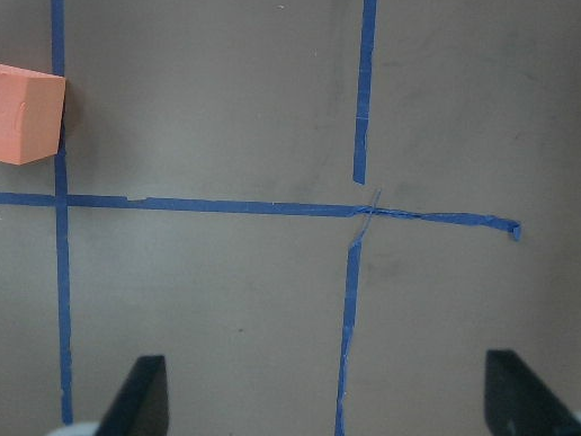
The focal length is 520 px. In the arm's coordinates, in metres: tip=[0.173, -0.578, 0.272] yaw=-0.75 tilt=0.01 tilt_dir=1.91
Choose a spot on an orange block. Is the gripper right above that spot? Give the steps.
Orange block: pixel (2, 109)
Where the gripper would land: (304, 212)
Gap right in the image ≈ -0.211 m
Gap up in the image ≈ 0.089 m
Image right, in the arm's axes = (cos(yaw), sin(yaw)) = (cos(-0.75), sin(-0.75)) = (0.732, -0.682)
Image up, in the arm's axes = (-sin(yaw), cos(yaw)) = (0.682, 0.732)
Move = gap right × image right + gap up × image up = -0.211 × (0.732, -0.682) + 0.089 × (0.682, 0.732) = (-0.094, 0.209) m
Goal = tip + move = (0.173, -0.578) + (-0.094, 0.209) = (0.079, -0.369) m
Length of the move = √((-0.094)² + 0.209²) = 0.229 m
Lined up (within 0.02 m)? 0.229 ≥ 0.02, so no
